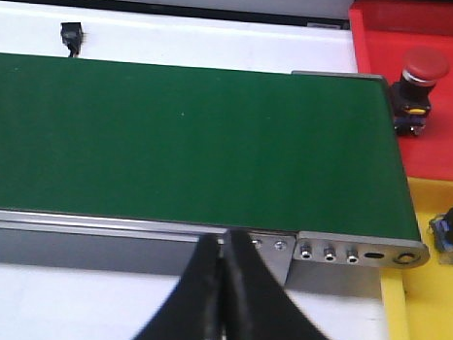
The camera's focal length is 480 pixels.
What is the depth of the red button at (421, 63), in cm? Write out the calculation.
Physical size ≈ 3.4 cm
Edges: (404, 63), (448, 63)
Apparent size = 448 − 404 = 44 px
Distance = focal length × physical size ÷ apparent size = 480 × 3.4 ÷ 44 = 37.1 cm
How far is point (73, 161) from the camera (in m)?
0.324
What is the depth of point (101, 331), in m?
0.320
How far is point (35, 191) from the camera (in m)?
0.307
